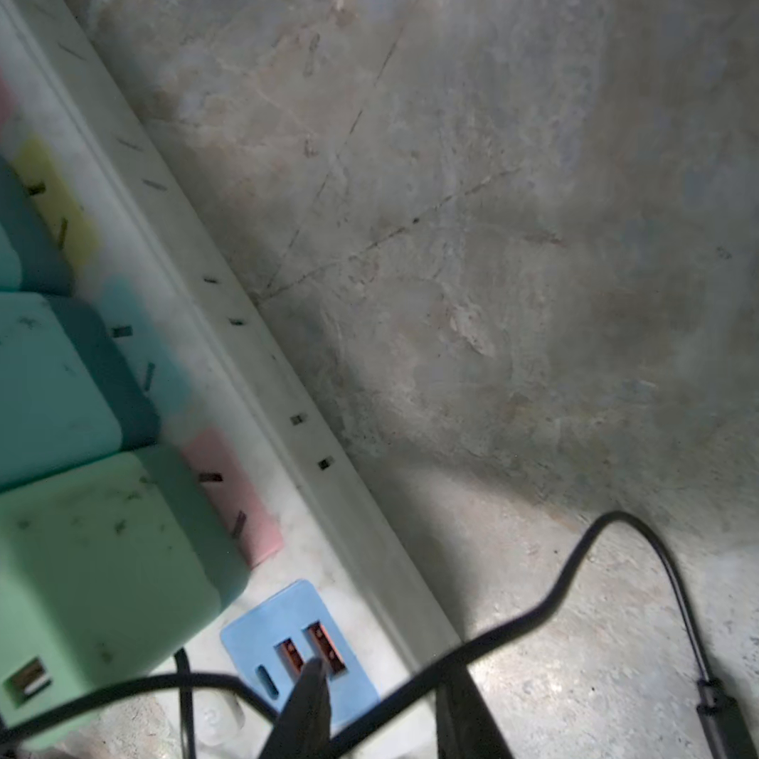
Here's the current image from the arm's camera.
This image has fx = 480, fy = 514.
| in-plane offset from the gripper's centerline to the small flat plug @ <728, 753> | Right by 3.4in and down by 1.4in |
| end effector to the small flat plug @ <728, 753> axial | 0.4in |
